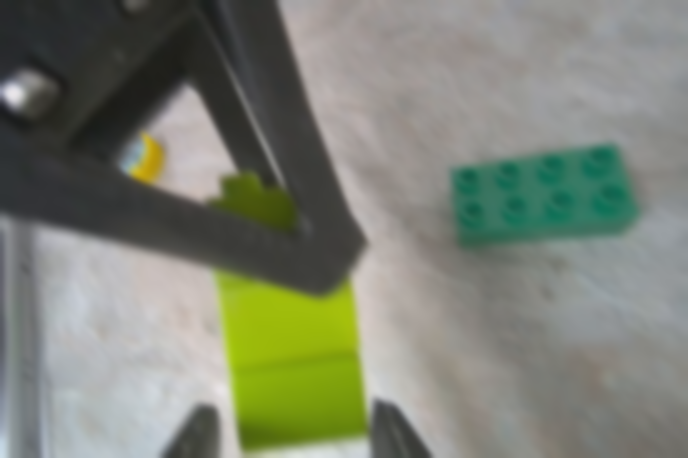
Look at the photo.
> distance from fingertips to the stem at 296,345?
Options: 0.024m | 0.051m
0.024m
